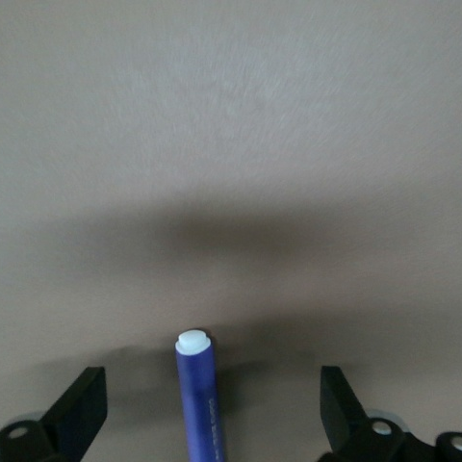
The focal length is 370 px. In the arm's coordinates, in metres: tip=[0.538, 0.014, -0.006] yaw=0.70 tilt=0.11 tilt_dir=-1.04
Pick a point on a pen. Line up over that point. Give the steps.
Pen: at (197, 398)
Where the gripper would land: (213, 376)
Error right in the picture ~ -0.006 m
Error up in the picture ~ -0.004 m
Picture right, in the arm's axes = (cos(yaw), sin(yaw)) = (cos(0.70), sin(0.70)) = (0.765, 0.644)
Picture up, in the arm's axes = (-sin(yaw), cos(yaw)) = (-0.644, 0.765)
Move = error right * picture right + error up * picture up = -0.006 * (0.765, 0.644) + (-0.004) * (-0.644, 0.765) = (-0.002, -0.007) m
Goal = tip + move = (0.538, 0.014) + (-0.002, -0.007) = (0.536, 0.007) m
Distance to move = sqrt((-0.002)**2 + (-0.007)**2) = 0.007 m
Already lined up (within 0.02 m)? 0.007 < 0.02, so yes
